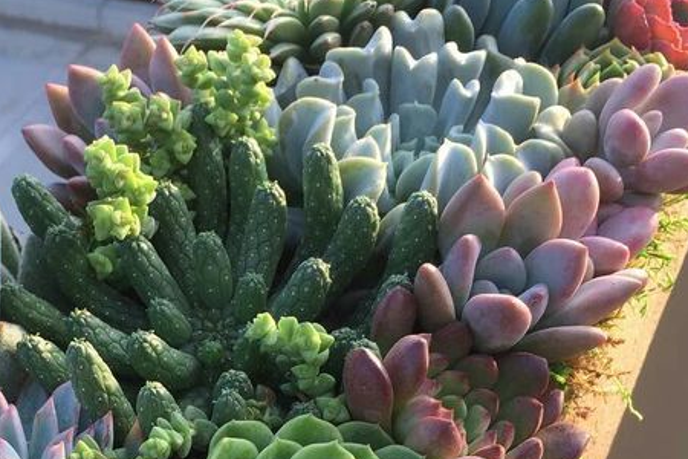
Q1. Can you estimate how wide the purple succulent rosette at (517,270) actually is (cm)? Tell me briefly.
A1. Measured across, the purple succulent rosette at (517,270) comes to 8.0 cm.

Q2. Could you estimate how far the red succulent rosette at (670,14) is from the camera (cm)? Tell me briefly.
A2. The z-distance from the camera to the red succulent rosette at (670,14) is 66.4 cm.

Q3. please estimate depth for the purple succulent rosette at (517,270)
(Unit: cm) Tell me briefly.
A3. From the viewpoint of this photo, the purple succulent rosette at (517,270) is 58.3 cm away.

